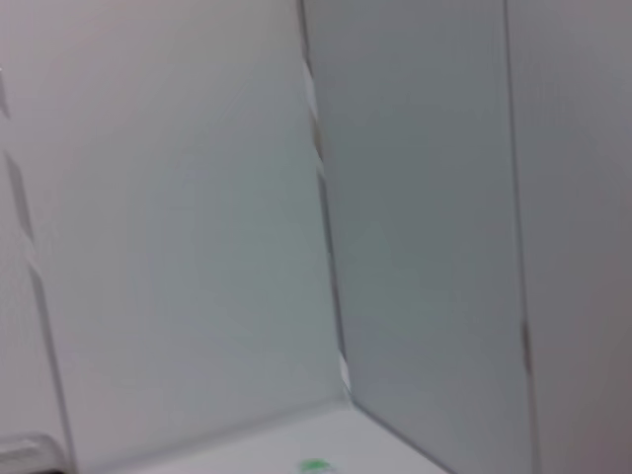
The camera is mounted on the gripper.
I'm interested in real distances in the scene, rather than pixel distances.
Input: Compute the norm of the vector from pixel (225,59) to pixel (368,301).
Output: 38.8 cm
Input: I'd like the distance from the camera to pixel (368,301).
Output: 84.8 cm
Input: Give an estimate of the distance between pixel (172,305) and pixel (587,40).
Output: 58.7 cm
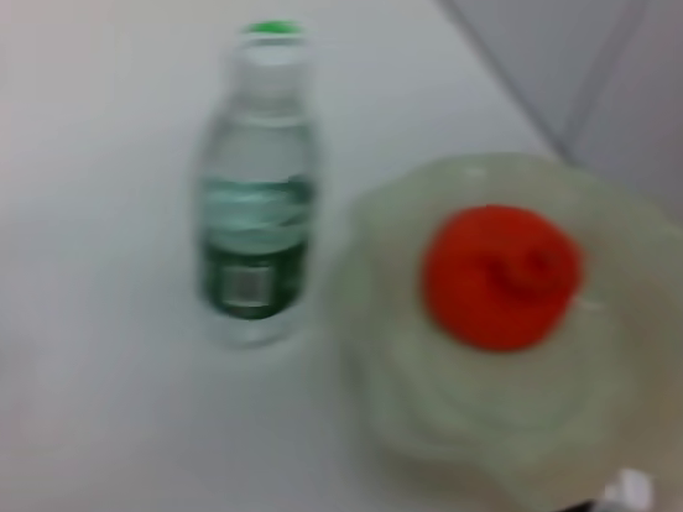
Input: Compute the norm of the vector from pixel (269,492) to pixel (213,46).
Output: 35.4 cm
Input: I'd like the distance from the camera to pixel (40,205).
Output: 45.5 cm
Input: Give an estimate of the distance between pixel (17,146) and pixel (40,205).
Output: 5.6 cm
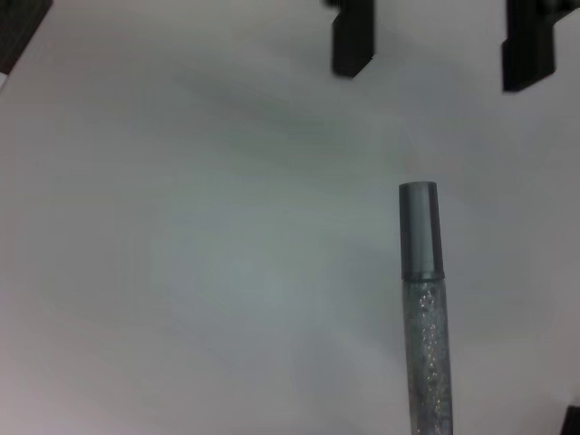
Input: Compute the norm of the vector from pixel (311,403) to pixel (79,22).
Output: 21.9 cm
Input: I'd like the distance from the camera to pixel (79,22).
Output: 27.9 cm
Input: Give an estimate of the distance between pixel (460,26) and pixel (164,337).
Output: 23.6 cm
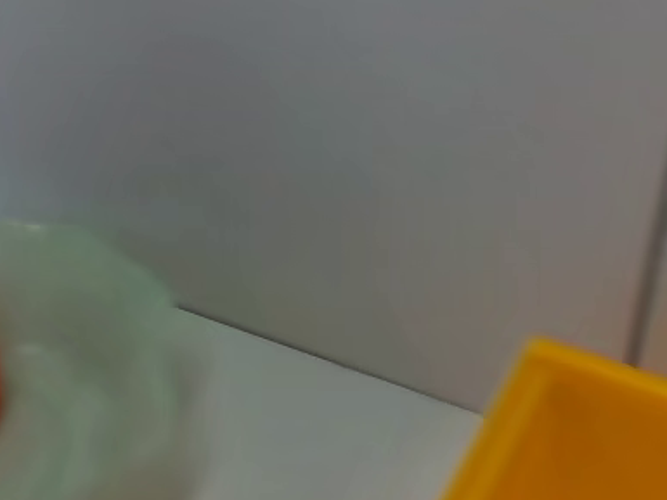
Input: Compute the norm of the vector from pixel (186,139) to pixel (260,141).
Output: 4.0 cm
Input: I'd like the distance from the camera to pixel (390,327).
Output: 46.6 cm
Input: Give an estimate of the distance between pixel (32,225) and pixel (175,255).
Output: 7.1 cm
